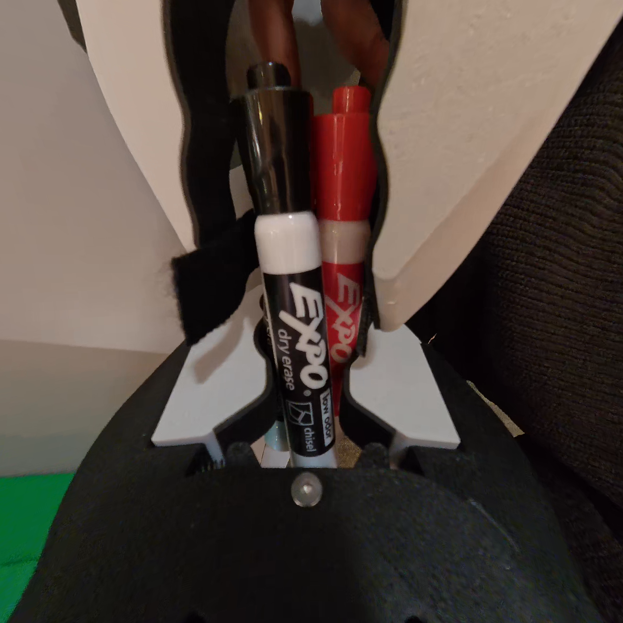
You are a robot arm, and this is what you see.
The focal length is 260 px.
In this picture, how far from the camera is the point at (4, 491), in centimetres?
14.3 centimetres
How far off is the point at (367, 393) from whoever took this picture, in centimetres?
7.4 centimetres
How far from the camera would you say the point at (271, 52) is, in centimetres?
9.4 centimetres
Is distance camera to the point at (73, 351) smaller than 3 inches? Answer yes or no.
No
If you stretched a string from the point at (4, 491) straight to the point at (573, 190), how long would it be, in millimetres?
369 millimetres
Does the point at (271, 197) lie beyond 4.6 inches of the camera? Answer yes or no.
No
